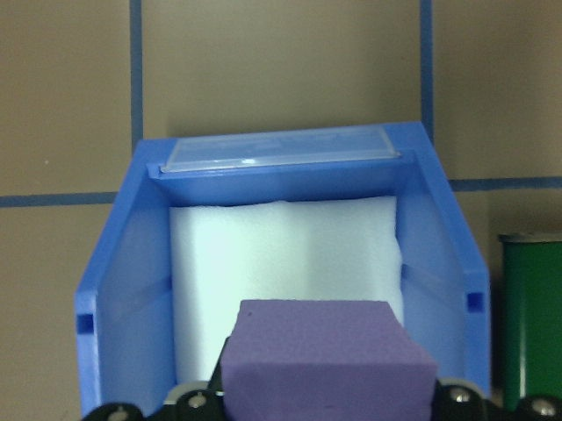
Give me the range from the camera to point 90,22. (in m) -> 0.338 m
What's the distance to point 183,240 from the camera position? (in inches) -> 11.8 in
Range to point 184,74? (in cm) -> 33.5 cm
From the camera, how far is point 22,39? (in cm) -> 34.1 cm
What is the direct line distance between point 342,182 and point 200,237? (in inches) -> 4.3 in
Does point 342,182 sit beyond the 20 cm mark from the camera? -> Yes
